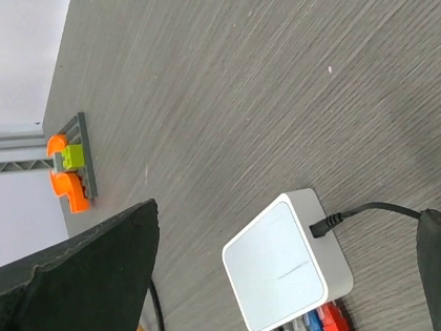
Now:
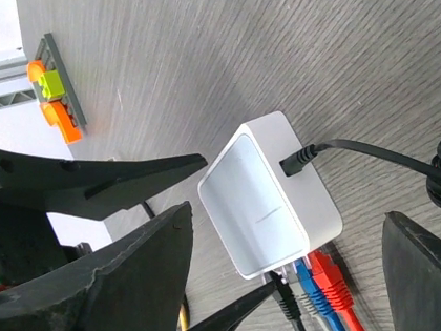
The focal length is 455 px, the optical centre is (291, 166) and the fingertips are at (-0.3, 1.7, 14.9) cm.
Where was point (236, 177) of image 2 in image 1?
[266, 239]
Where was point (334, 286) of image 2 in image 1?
out of view
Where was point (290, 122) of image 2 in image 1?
[318, 197]
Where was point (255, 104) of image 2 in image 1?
[289, 182]
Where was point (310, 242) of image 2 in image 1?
[328, 291]
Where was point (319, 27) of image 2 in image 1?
[355, 127]
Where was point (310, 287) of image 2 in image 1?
out of view
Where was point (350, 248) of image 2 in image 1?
[357, 304]
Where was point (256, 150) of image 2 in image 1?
[291, 215]
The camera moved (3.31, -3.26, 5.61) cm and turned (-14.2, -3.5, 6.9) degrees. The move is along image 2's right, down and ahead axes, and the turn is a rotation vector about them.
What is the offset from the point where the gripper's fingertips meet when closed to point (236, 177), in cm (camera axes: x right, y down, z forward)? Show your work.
In image 1: (266, 239)
Lens distortion: small
Corrected for the turn = (266, 239) rotated by (14.2, 3.5, -6.9) degrees = (296, 127)
Parallax in x = 296 - 236 = 60 px
Pixels from centre = 296 - 291 = 5 px
Depth = (focal length × move right - pixels from centre × move ahead) / parallax = (455 × 3.31 - 5 × 5.61) / 60 = (1506.05 - 28.05) / 60 = 1478 / 60 = 24.6 cm
Right of the camera = (x - centre x) × depth / focal length = (236 - 291) × 24.6 / 455 = -3.0 cm
Down from the camera = (y - centre y) × depth / focal length = (177 - 166) × 24.6 / 455 = 0.6 cm
From the fingertips = (right, down, depth) - fingertips = (-3.0, 0.6, 24.6) - (-0.3, 1.7, 14.9) = (-2.7, -1.1, 9.7) cm
If I closed now, would that point be between the fingertips? no
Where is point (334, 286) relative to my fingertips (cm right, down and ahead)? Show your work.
In image 1: out of view, so can't triangulate
Estimated depth ≈ 22.4 cm
Right of the camera = (x - centre x) × depth / focal length = (334 - 291) × 22.4 / 455 = 2.1 cm
Down from the camera = (y - centre y) × depth / focal length = (286 - 166) × 22.4 / 455 = 5.9 cm
From the fingertips = (right, down, depth) - fingertips = (2.1, 5.9, 22.4) - (-0.3, 1.7, 14.9) = (2.4, 4.2, 7.5) cm
If I closed now, would that point be between the fingertips? no
